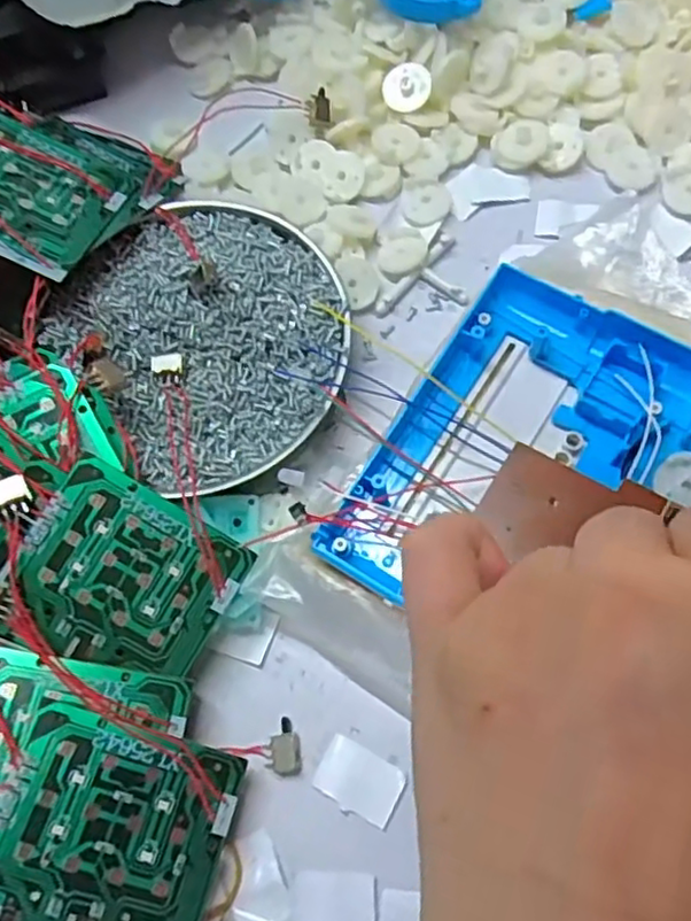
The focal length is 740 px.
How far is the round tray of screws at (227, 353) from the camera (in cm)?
31.0
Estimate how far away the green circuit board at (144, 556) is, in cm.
26.0
